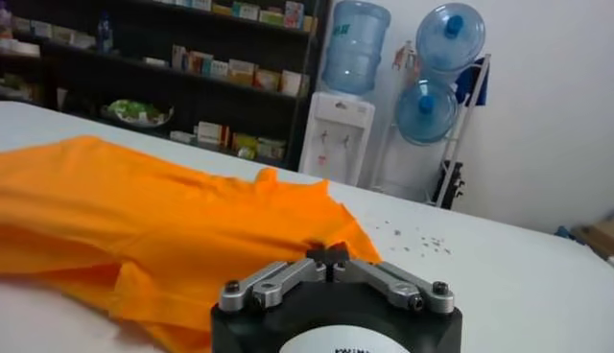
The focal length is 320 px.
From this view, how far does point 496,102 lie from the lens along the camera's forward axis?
1664 mm

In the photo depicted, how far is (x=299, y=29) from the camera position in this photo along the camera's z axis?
1.525 metres

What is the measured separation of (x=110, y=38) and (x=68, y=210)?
182.2cm

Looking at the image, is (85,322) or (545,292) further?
(545,292)

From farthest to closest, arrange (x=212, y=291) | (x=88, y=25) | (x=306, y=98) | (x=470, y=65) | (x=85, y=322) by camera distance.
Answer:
(x=88, y=25) > (x=306, y=98) > (x=470, y=65) > (x=212, y=291) > (x=85, y=322)

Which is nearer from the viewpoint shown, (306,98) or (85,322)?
(85,322)

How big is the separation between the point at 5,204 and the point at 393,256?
1.430 feet

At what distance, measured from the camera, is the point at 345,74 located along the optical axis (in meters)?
1.486

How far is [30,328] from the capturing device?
0.687 ft

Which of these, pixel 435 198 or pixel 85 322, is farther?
pixel 435 198

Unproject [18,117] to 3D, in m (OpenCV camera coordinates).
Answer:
(-0.567, -0.117, 0.606)

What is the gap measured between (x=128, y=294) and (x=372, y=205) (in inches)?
14.87

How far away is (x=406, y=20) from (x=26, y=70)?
236.6 cm

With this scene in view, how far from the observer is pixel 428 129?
1.368m

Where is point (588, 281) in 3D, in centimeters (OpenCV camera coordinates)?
(37.7, 14.1, 42.3)

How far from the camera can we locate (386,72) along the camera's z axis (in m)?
1.595

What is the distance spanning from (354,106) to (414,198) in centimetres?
73.7

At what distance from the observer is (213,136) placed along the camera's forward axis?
185.3 centimetres

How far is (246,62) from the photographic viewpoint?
1729mm

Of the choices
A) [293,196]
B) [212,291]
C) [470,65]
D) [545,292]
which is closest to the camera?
[212,291]

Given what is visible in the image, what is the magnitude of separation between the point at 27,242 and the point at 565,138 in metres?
2.141

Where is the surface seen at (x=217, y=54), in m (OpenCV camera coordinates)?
(-0.542, -0.717, 1.816)

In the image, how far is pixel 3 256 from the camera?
0.869 ft
